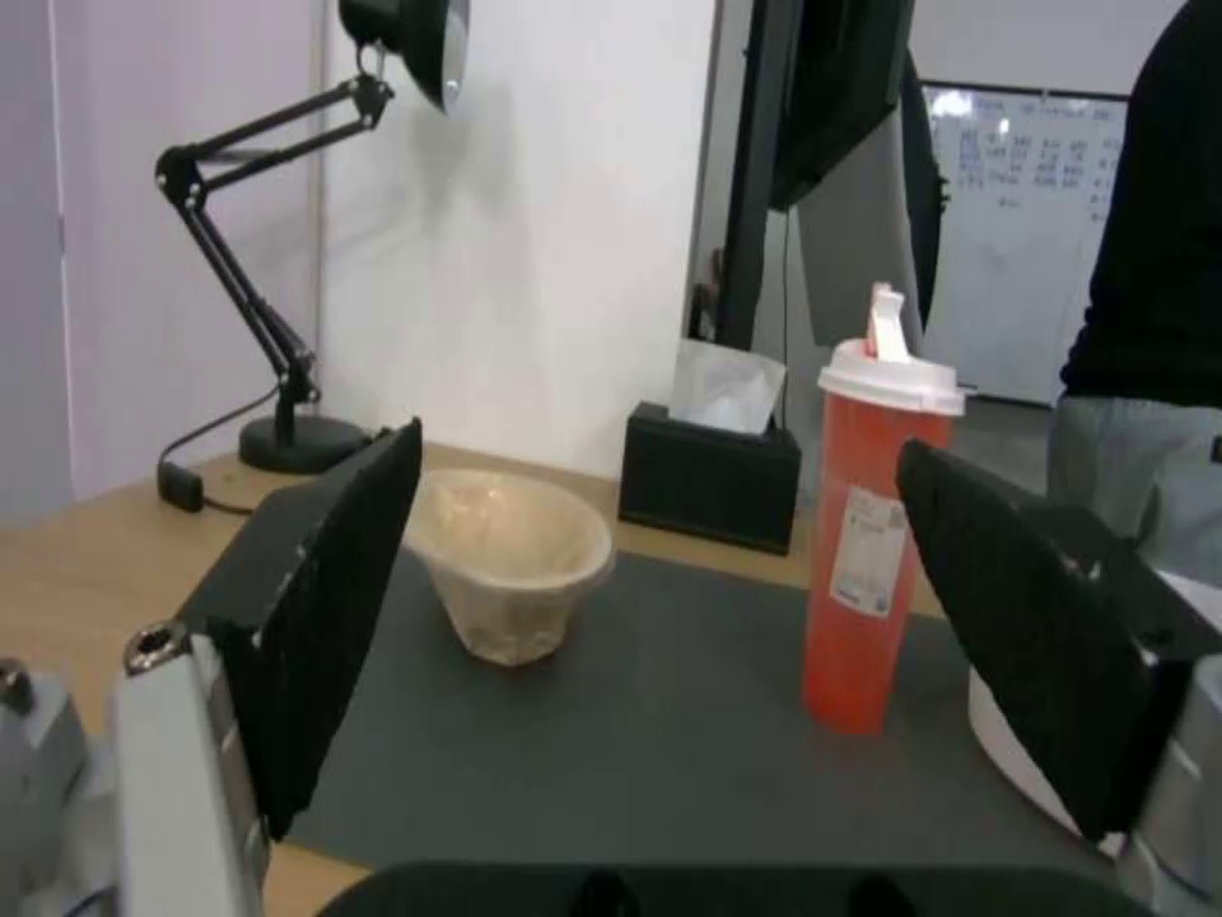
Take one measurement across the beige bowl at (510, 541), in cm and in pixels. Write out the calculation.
True size: about 14.5 cm
Edge pixels: (478, 656), (528, 479)
Apparent size = sqrt((528 - 478)^2 + (656 - 479)^2) = 184 px
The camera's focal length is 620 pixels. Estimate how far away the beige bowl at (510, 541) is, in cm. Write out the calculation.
Depth = focal length * true size / apparent size = 620 * 14.5 / 184 = 48.9 cm
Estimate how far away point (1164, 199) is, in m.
0.948
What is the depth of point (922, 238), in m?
1.769
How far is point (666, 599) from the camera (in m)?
0.555
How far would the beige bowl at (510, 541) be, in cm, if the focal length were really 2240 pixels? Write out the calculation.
Depth = focal length * true size / apparent size = 2240 * 14.5 / 184 = 176.5 cm
